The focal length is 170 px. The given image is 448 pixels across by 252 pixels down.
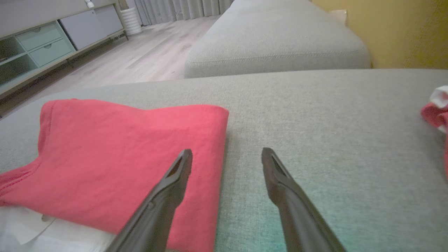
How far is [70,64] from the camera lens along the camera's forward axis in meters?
1.941

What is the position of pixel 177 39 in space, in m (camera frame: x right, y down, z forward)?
(-0.613, -1.305, 2.216)

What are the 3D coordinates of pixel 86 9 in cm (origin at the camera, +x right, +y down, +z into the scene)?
(-165.2, -156.2, 195.7)

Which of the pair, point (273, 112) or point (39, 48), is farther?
point (39, 48)

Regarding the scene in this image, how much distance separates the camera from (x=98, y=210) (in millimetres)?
112

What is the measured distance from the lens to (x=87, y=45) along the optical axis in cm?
199.9

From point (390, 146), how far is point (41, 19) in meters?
2.977

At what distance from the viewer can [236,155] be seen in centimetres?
16.5

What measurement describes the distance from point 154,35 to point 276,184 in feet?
10.557

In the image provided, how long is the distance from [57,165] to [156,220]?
146 millimetres

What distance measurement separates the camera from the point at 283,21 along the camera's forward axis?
23.16 inches

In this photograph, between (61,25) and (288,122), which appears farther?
(61,25)

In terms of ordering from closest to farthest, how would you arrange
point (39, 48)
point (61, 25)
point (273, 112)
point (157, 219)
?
point (157, 219) < point (273, 112) < point (39, 48) < point (61, 25)

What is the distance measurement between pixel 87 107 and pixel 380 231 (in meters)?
0.258

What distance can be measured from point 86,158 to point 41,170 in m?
0.057

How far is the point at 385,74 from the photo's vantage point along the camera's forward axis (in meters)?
0.262

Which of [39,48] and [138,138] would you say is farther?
[39,48]

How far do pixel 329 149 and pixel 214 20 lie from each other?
11.004 ft

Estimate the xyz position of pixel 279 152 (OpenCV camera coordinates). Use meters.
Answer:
(0.052, 0.012, 0.160)

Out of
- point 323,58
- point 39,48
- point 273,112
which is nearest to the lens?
point 273,112

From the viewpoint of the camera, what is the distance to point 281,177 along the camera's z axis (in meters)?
0.083

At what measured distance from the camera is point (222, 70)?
510 millimetres

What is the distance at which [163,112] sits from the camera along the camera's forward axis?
6.48 inches
